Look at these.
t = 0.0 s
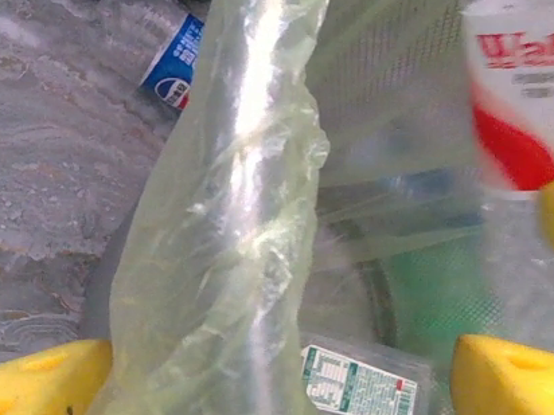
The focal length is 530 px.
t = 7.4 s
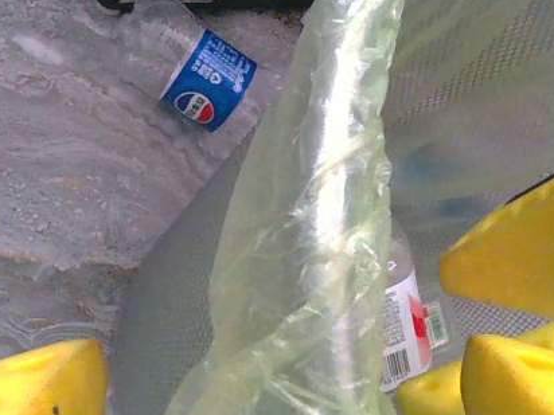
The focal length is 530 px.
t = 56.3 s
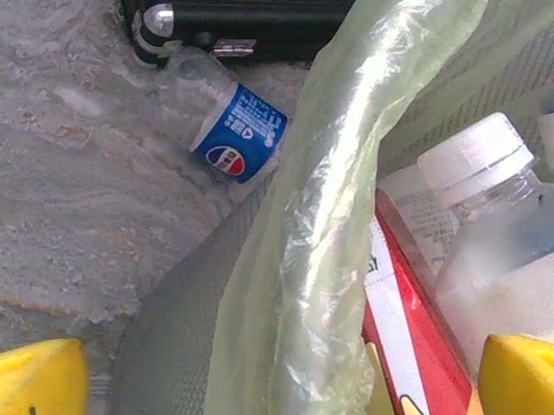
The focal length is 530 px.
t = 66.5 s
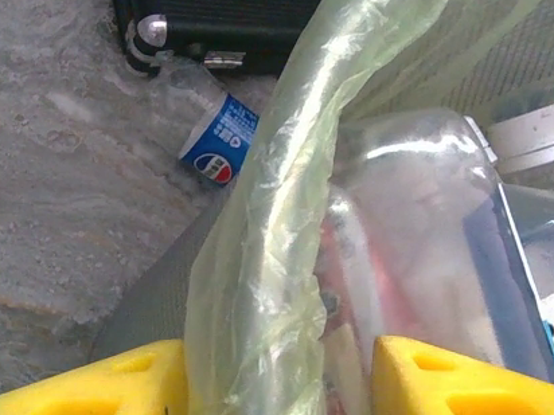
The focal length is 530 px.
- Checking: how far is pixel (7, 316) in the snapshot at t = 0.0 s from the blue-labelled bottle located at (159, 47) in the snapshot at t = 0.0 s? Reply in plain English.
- About 17.4 cm, straight-line.
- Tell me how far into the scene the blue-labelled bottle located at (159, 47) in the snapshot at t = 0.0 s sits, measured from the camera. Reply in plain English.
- It's roughly 31.0 cm from the lens.
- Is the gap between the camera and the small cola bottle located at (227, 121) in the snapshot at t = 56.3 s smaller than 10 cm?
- No.
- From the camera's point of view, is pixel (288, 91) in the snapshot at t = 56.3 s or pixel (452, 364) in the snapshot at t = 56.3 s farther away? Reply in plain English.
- That would be pixel (288, 91) in the snapshot at t = 56.3 s.
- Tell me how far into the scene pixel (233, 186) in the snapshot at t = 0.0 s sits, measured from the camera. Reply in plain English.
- Pixel (233, 186) in the snapshot at t = 0.0 s sits about 6.3 cm away.
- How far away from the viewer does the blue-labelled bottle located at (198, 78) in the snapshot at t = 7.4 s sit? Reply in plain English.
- Somewhere near 32.6 cm.
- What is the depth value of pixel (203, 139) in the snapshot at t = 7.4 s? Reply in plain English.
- The camera is 37.4 cm from pixel (203, 139) in the snapshot at t = 7.4 s.
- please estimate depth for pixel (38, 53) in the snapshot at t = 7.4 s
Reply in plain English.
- Roughly 33.6 cm.
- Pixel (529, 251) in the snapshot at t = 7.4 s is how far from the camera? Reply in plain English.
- Close to 18.4 cm.
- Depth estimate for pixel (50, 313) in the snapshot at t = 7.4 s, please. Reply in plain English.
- Approximately 30.4 cm.
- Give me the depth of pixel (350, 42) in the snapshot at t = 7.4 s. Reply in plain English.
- Approximately 8.2 cm.
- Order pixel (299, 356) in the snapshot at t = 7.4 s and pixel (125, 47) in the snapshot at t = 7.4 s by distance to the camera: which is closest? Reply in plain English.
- That's pixel (299, 356) in the snapshot at t = 7.4 s.
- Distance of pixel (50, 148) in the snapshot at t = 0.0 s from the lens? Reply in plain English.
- 31.7 cm.
